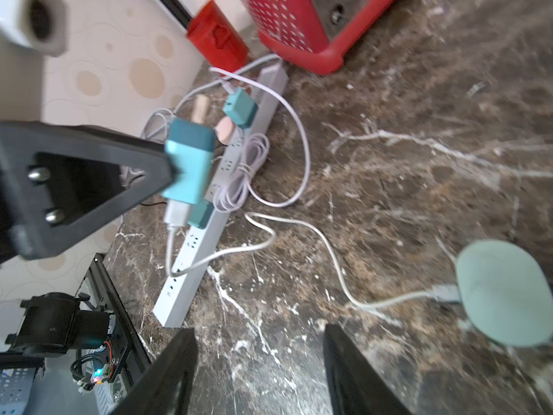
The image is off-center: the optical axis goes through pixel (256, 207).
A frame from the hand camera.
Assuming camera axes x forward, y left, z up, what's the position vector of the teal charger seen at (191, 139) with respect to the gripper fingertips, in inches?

1.4, 1.5, 3.4

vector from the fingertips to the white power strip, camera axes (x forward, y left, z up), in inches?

9.5, 5.0, -3.4

